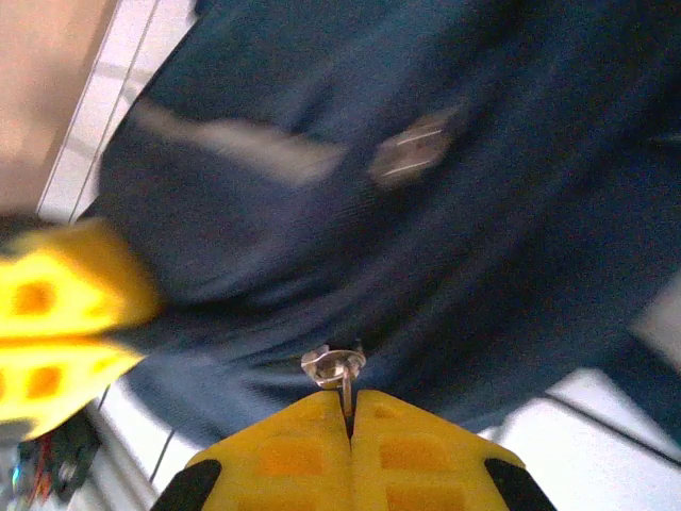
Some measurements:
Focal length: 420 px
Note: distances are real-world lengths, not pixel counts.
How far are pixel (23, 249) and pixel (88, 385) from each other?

4.2 centimeters

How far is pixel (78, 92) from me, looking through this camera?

55.2 centimeters

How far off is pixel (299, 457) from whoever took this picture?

7.1 centimeters

